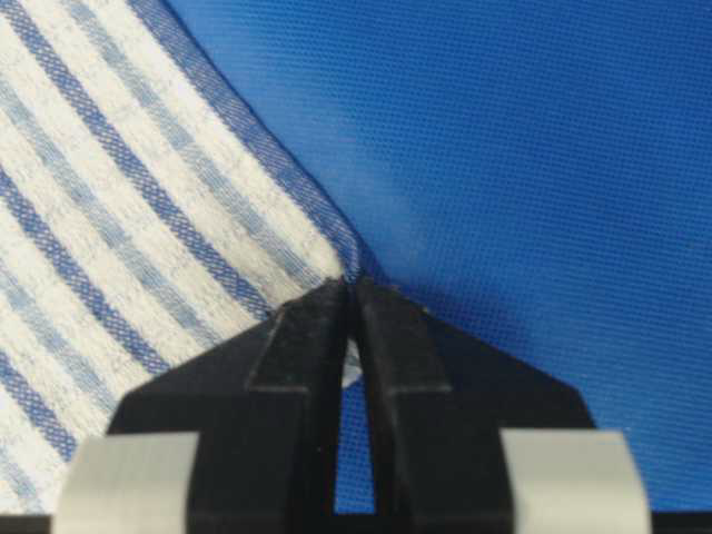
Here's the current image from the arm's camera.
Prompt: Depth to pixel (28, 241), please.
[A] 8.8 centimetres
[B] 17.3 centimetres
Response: [B] 17.3 centimetres

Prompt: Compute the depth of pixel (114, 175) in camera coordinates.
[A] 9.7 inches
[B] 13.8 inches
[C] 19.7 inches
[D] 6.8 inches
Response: [D] 6.8 inches

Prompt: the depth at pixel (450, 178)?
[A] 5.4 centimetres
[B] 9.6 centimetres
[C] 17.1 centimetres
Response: [C] 17.1 centimetres

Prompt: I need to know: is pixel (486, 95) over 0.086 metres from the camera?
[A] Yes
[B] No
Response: [A] Yes

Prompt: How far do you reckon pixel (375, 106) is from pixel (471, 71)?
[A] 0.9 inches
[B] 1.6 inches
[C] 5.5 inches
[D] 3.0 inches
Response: [A] 0.9 inches

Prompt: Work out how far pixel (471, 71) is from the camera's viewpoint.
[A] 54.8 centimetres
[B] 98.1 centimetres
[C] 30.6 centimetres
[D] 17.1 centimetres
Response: [D] 17.1 centimetres

